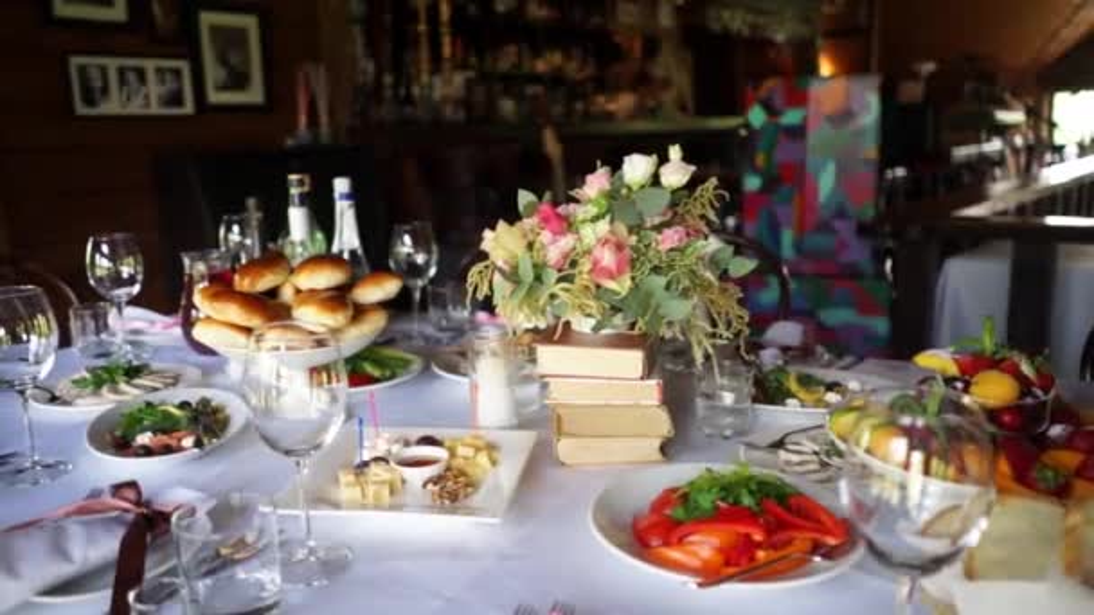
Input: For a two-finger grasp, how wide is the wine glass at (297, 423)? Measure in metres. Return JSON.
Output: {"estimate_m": 0.08}
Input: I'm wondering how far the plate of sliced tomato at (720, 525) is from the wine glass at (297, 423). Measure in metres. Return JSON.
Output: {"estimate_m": 0.39}
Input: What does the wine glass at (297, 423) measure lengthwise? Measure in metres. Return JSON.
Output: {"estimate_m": 0.24}
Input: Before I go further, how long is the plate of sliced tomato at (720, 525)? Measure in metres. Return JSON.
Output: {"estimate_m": 0.24}
